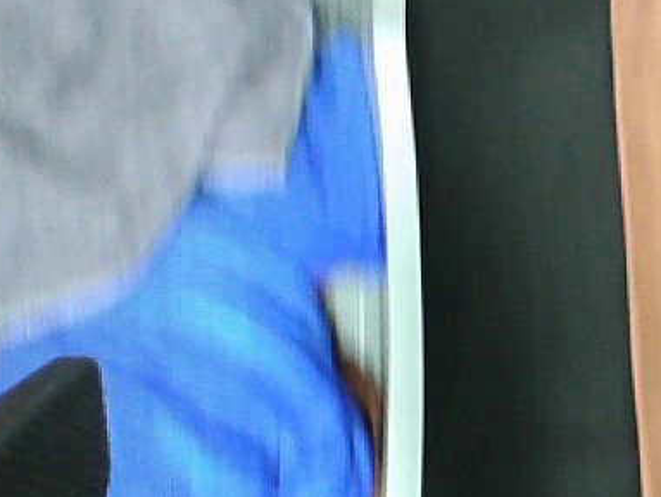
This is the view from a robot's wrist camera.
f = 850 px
The depth at the spot at pixel (565, 420) is forty-three centimetres.
From the spot at pixel (358, 411) to the spot at pixel (565, 420) it is eleven centimetres.
From where the picture was taken, the spot at pixel (19, 142) is about thirty-nine centimetres away.
The spot at pixel (50, 404) and the spot at pixel (330, 287) are twenty-nine centimetres apart.
Looking through the camera, the spot at pixel (304, 478) is about thirty-six centimetres away.
The estimated depth of the spot at pixel (358, 411) from the camera is thirty-eight centimetres.
The spot at pixel (50, 404) has a depth from the camera of ten centimetres.
